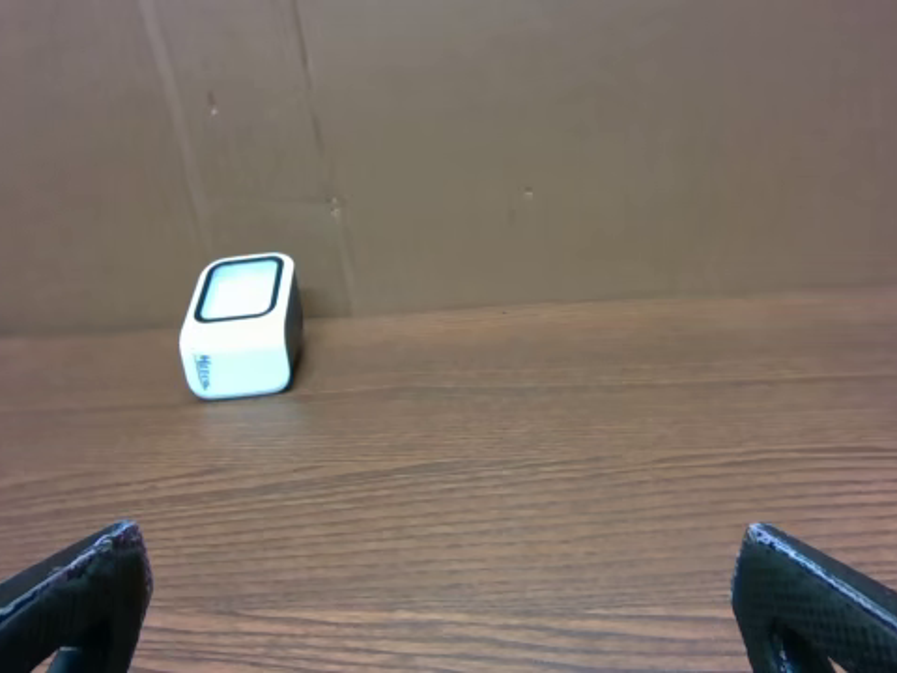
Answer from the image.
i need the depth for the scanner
around 50.3 centimeters

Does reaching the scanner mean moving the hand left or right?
left

